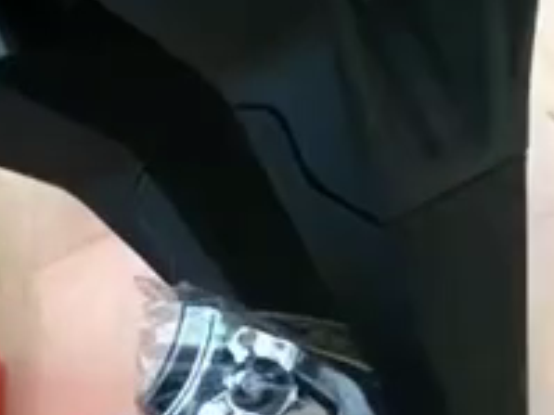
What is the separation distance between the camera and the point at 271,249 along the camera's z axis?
11.8cm

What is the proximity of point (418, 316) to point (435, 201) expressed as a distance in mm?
12

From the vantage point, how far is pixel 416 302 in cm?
10.1

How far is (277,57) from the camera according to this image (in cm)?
9.6

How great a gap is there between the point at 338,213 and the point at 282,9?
22 mm

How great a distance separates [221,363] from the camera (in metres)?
0.107

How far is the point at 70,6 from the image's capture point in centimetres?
12.0

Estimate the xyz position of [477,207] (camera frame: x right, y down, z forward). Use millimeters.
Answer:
(21, 0, 106)

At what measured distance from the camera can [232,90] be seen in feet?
0.329

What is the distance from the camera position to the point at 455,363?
0.105 meters

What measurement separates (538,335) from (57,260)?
149mm

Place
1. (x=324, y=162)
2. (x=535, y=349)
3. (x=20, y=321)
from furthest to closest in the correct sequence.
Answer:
(x=20, y=321), (x=535, y=349), (x=324, y=162)

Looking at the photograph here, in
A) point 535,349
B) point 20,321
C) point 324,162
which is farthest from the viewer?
point 20,321

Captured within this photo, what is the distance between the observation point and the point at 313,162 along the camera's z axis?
10.0cm

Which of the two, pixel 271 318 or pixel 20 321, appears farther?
pixel 20 321

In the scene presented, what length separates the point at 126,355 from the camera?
25.3 cm

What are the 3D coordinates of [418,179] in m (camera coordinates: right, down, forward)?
(0.014, -0.003, 0.100)

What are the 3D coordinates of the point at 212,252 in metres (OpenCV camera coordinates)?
(-0.008, 0.006, 0.115)

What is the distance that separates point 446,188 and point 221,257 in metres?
0.029

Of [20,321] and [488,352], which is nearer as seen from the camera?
[488,352]

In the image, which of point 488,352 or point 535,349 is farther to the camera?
point 535,349
